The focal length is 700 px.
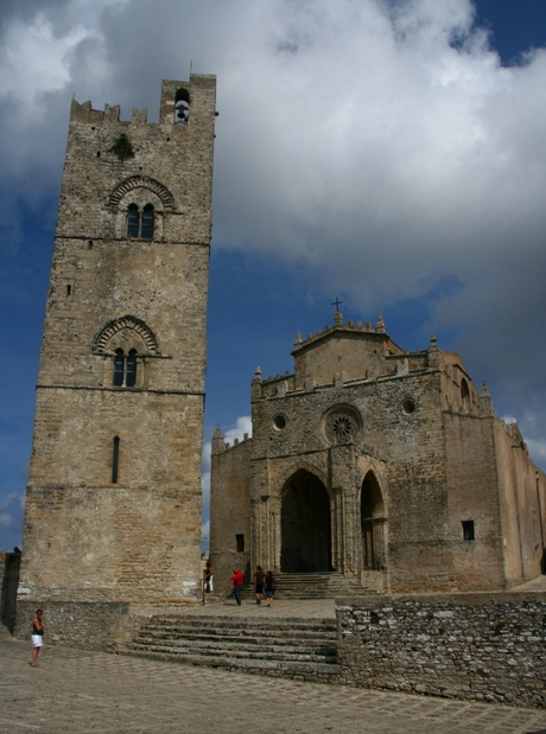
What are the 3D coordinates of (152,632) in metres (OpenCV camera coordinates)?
(-2.64, 5.82, 15.26)

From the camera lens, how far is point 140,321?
20.7 m

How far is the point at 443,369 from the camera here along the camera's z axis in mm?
29734

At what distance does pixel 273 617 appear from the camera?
14539 millimetres

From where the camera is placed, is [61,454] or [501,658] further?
[61,454]

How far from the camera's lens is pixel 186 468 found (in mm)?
19672

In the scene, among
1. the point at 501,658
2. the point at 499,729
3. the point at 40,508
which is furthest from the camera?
the point at 40,508

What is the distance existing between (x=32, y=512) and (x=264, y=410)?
48.2 feet

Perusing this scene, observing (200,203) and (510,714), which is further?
(200,203)

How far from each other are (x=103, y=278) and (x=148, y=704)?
14.0 metres

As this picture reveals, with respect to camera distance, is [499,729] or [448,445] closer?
[499,729]

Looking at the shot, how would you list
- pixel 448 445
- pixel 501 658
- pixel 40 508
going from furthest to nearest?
pixel 448 445
pixel 40 508
pixel 501 658

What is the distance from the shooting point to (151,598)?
730 inches

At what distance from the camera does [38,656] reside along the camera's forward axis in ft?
46.6

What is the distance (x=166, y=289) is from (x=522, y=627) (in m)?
14.4

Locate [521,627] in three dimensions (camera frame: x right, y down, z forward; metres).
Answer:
(3.53, 3.70, 9.88)

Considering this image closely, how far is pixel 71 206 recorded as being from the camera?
21.5 meters

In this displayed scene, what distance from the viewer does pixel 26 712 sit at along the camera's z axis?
8.85m

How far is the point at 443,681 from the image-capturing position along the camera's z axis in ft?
34.0

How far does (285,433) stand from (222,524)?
541 centimetres

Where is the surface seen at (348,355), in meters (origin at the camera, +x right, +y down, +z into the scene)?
(3.70, -0.58, 34.22)

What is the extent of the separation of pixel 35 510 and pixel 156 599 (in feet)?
13.2

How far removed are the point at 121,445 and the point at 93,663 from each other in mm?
7217
